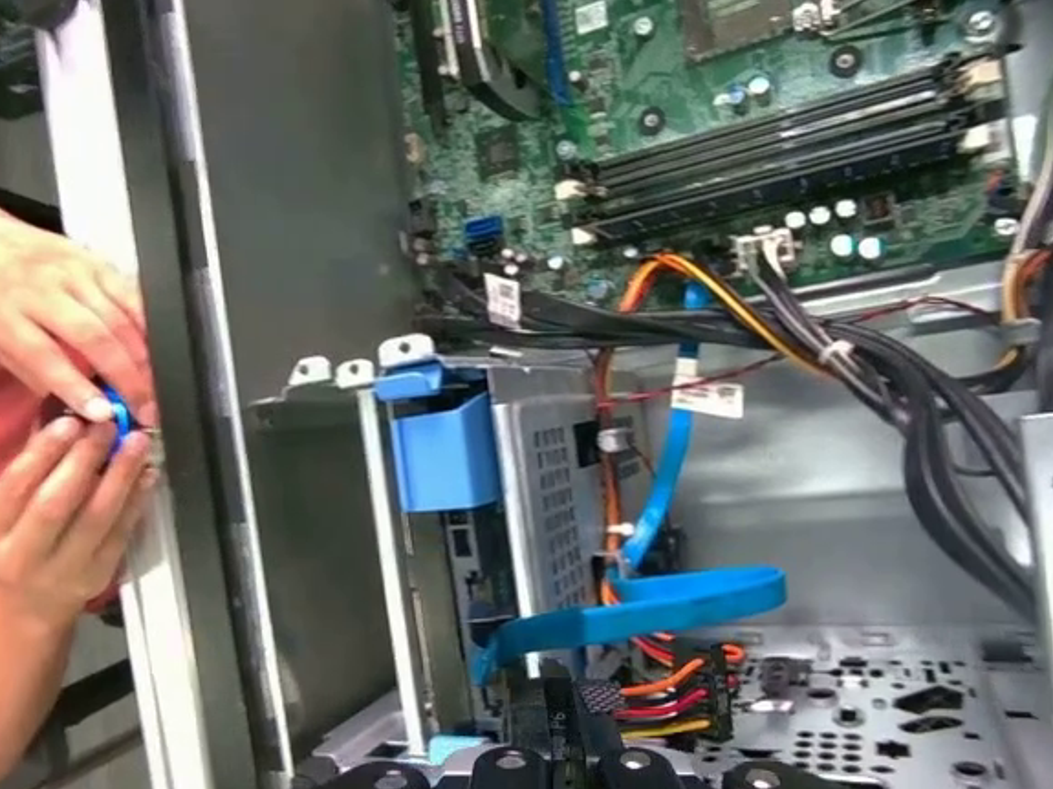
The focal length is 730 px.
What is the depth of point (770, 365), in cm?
30.7
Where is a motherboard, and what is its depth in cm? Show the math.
Pixel: (597, 127)
Opposite edges: (405, 145), (1009, 145)
Apparent span = 1009 - 405 = 604 px
True span ~ 24.9 cm
Distance from the camera = focal length * true span / apparent span = 730 * 24.9 / 604 = 30.1 cm
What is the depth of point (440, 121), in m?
0.343
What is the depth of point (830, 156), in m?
0.268
